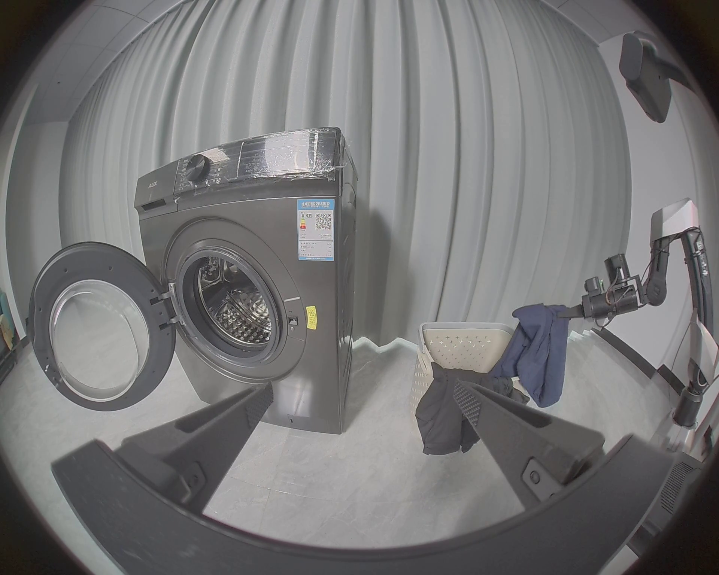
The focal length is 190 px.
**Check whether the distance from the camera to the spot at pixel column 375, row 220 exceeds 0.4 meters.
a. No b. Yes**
b

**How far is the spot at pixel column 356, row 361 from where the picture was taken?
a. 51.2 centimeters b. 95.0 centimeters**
b

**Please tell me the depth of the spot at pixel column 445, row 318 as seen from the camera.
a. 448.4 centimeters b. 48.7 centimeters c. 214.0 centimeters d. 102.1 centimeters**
d

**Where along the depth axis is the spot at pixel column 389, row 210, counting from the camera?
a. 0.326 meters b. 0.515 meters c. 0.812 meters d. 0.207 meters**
c

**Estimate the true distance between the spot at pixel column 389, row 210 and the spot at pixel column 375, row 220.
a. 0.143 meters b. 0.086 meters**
b

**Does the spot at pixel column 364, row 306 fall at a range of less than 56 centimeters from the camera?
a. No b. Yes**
a

